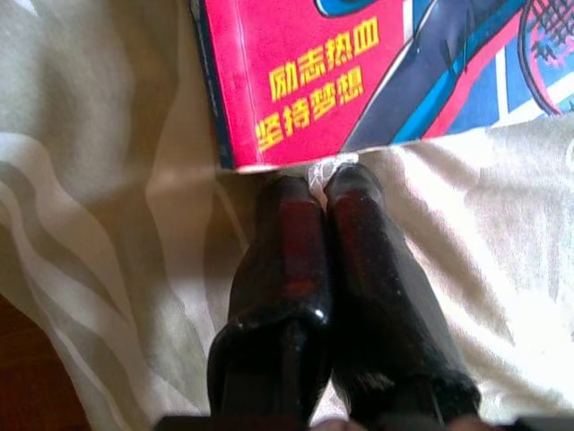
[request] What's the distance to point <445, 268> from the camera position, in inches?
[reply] 4.5 inches.
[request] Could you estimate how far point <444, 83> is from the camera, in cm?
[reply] 8.6 centimetres.
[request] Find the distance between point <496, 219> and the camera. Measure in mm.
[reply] 117 millimetres.
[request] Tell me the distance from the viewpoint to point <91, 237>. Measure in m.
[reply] 0.092 metres.
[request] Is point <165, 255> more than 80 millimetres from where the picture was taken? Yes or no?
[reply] Yes.
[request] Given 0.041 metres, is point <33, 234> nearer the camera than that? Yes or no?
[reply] No.
